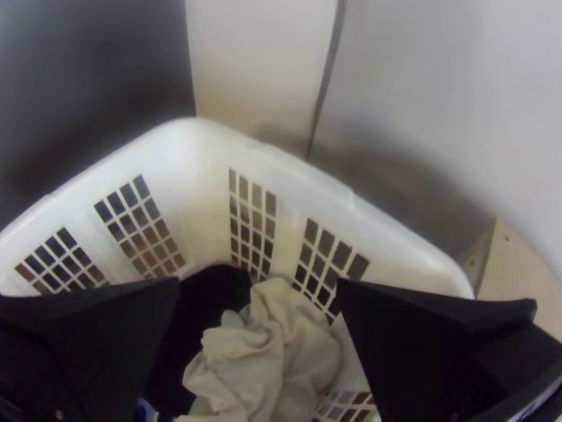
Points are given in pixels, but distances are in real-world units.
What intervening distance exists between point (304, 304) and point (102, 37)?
0.826m

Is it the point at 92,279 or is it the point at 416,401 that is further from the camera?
the point at 92,279

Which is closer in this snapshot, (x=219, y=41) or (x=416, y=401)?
(x=416, y=401)

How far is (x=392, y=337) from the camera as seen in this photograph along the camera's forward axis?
6.9 cm

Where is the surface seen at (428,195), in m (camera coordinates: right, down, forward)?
(0.280, -0.030, 0.457)

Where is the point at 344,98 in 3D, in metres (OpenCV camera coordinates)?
(0.128, -0.220, 0.486)

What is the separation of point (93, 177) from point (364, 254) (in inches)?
12.90

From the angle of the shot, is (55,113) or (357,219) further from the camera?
(55,113)

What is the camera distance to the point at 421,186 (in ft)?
1.509

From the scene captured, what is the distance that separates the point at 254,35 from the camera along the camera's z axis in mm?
552

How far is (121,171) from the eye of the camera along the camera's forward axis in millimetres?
308

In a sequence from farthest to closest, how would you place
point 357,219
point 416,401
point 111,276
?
1. point 111,276
2. point 357,219
3. point 416,401

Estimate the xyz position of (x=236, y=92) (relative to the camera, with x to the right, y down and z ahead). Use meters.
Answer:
(-0.125, -0.345, 0.724)

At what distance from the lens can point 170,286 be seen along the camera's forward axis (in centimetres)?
9.2

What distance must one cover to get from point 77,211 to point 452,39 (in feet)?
1.893

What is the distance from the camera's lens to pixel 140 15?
0.564m

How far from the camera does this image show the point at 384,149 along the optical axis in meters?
0.483

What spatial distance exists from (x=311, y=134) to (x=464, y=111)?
1.151 feet

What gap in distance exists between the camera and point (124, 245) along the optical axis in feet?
1.146

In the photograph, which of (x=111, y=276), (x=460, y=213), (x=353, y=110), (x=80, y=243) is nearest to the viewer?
(x=80, y=243)

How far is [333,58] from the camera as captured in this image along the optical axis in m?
0.449

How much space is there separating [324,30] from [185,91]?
0.636 m

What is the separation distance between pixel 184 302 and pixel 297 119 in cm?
46.6
